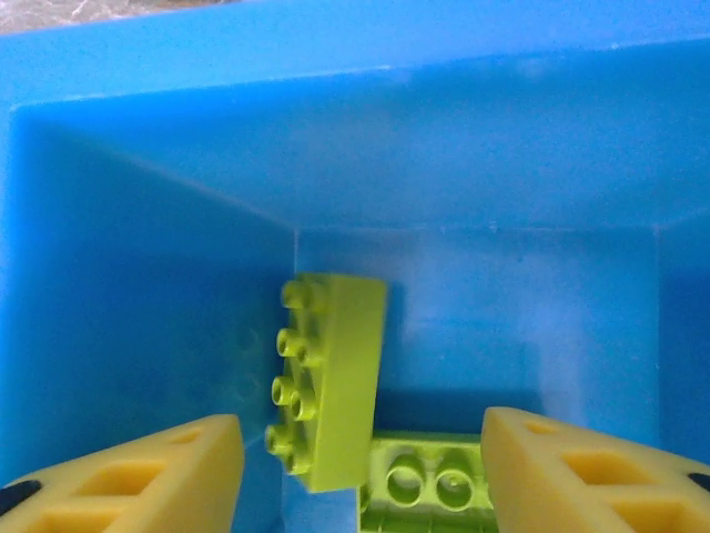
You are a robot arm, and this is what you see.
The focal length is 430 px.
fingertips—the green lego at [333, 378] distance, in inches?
1.4
